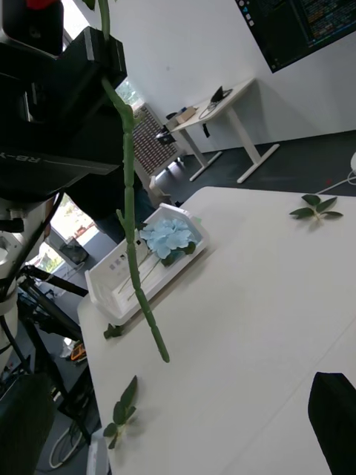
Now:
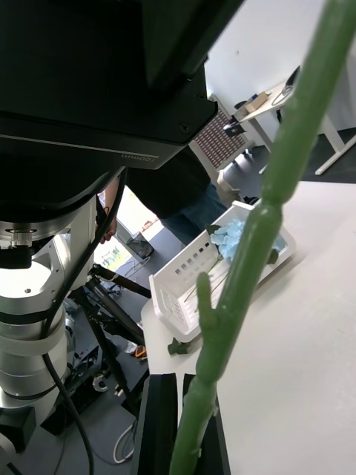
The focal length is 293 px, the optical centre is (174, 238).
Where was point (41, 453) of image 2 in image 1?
out of view
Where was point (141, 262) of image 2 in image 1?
[75, 268]
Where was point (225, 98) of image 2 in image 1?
[158, 108]
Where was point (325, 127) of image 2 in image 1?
[244, 141]
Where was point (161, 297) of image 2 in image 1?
[97, 290]
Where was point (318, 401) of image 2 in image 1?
[219, 349]
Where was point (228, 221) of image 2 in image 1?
[155, 220]
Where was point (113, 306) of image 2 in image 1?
[49, 305]
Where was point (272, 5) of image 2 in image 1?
[197, 30]
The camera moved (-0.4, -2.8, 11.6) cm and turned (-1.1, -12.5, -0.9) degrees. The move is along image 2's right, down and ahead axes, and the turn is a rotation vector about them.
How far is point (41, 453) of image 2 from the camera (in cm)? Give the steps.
Same point in image 1: out of view, so can't triangulate
Estimated depth: about 226.5 cm
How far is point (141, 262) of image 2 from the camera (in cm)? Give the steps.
Same point in image 1: (75, 268)
Lens distortion: small
Without the rotation = (75, 268) rotated by (1.1, 12.5, 0.9) degrees = (142, 260)
Parallax in y = 260 - 262 = -2 px, too small to triangulate
Estimated depth: about 439.5 cm
